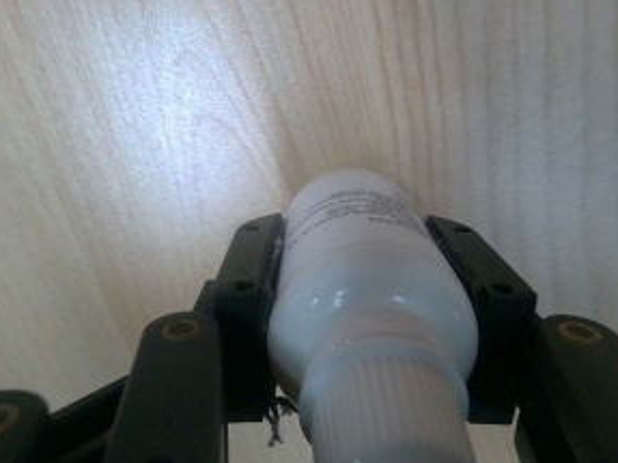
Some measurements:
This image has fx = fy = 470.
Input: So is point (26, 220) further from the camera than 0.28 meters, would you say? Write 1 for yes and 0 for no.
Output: 0
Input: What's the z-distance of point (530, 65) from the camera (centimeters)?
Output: I'd say 11.2 centimeters.
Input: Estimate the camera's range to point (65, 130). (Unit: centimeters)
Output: Approximately 11.9 centimeters.
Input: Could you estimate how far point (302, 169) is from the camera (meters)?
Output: Close to 0.122 meters.
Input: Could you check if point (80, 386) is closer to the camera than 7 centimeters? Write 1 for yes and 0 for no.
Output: 0
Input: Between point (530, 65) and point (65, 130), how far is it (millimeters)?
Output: It's about 117 millimeters.
